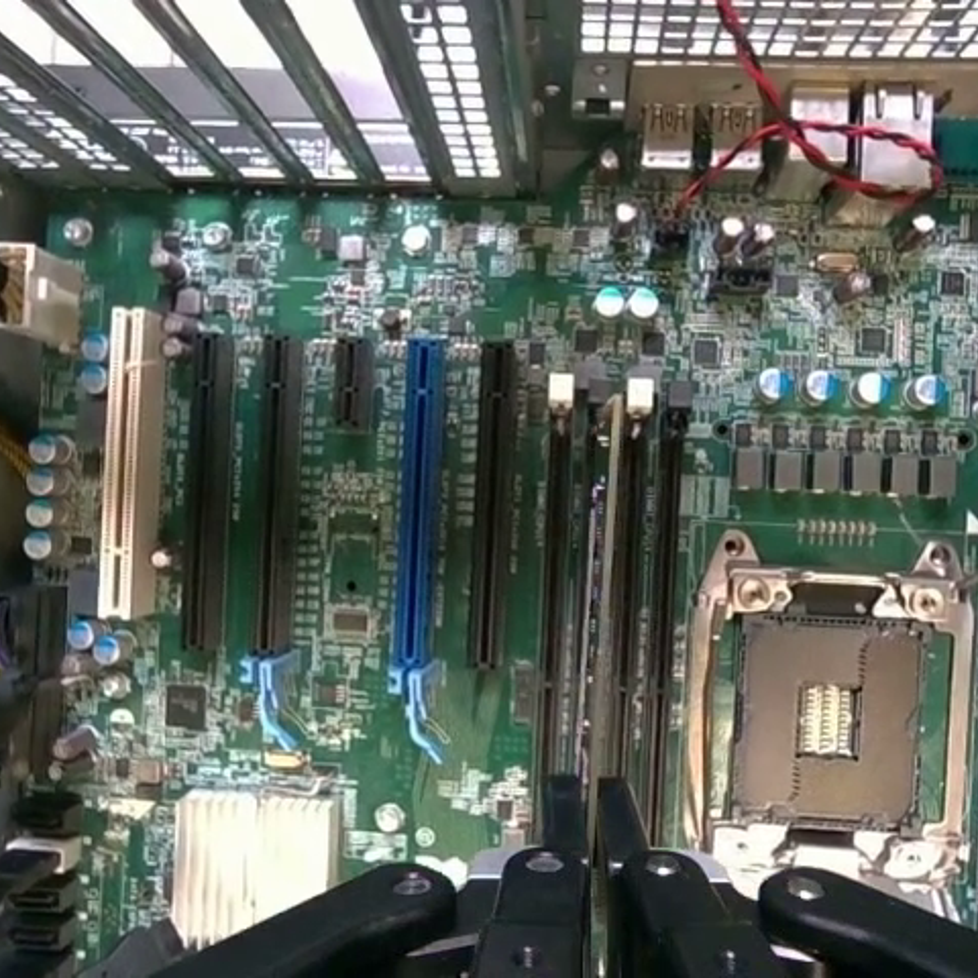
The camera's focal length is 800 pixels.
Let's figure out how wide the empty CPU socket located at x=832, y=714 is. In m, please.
0.048 meters
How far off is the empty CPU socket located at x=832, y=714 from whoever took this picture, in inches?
8.7 inches
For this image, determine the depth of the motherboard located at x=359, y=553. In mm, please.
231 millimeters
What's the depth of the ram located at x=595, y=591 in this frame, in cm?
22.3 centimeters
